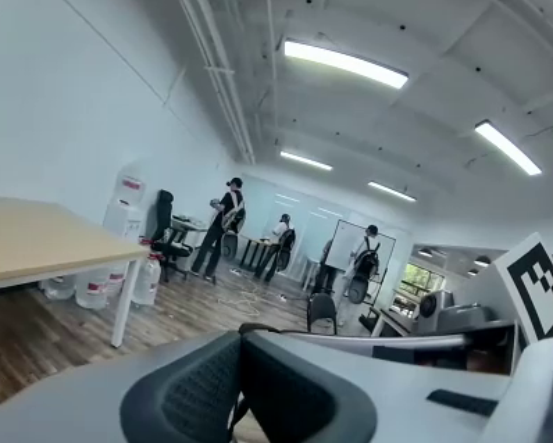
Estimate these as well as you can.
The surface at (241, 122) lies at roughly 3.59 meters from the camera.
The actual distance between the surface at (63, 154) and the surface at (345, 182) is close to 5.07 meters.
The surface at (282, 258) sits 4.03 meters from the camera.
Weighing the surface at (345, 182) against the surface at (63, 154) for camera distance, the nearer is the surface at (63, 154).
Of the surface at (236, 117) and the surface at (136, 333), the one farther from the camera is the surface at (236, 117).
